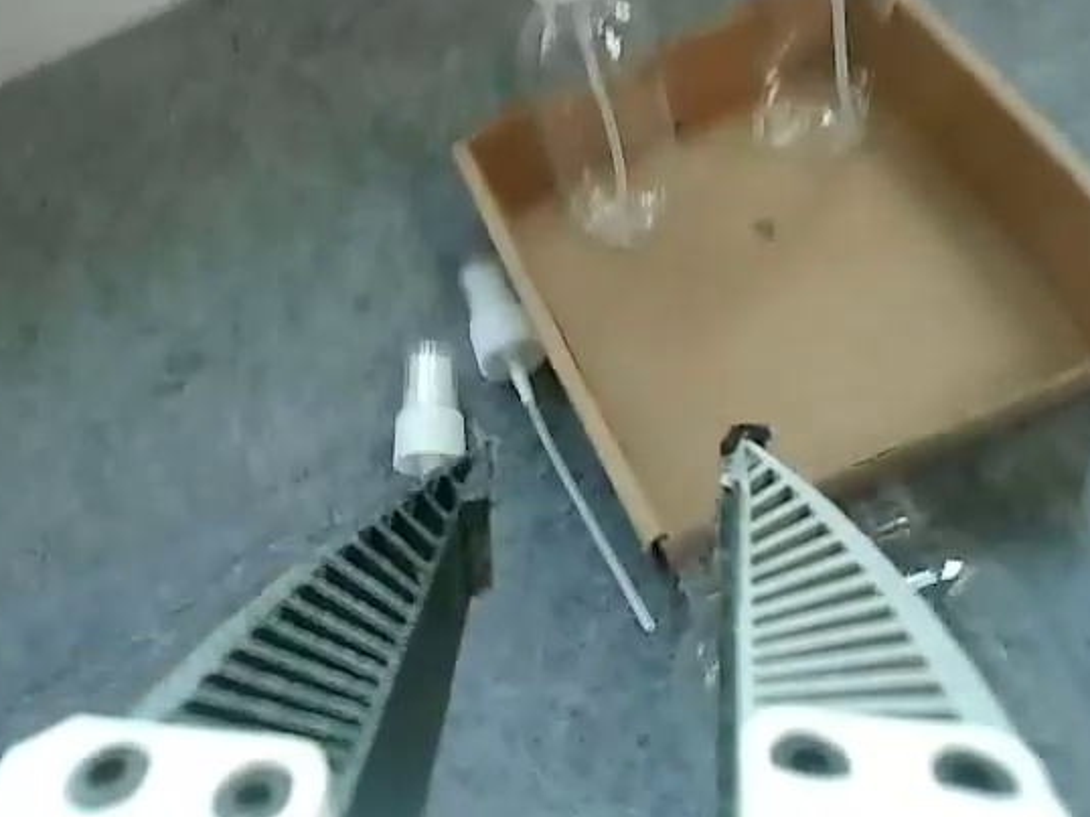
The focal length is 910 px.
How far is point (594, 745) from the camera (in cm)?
24.9
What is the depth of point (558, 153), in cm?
27.6
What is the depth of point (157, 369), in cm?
34.0
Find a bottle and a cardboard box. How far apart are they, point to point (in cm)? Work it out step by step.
Bottle: at (590, 67), depth ≈ 24.9 cm
Cardboard box: at (882, 305), depth ≈ 28.4 cm
Difference in the image plane ≈ 11.3 cm
Depth difference = 28.4 − 24.9 = 3.5 cm
Total distance = √(difference in the image plane² + depth difference²) = √(11.3² + 3.5²) = 11.8 cm
